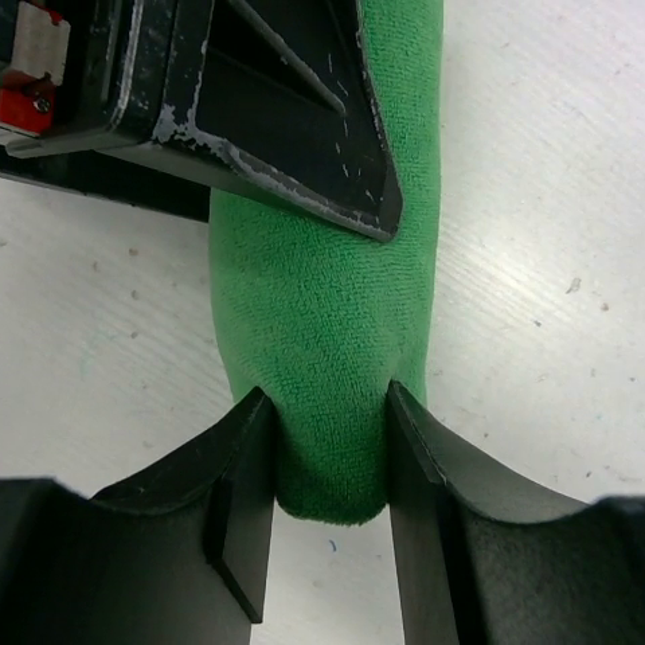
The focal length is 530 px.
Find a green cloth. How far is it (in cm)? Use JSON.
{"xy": [320, 308], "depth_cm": 12.8}
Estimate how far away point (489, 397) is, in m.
0.209
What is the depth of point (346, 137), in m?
0.118
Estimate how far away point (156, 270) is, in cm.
20.2
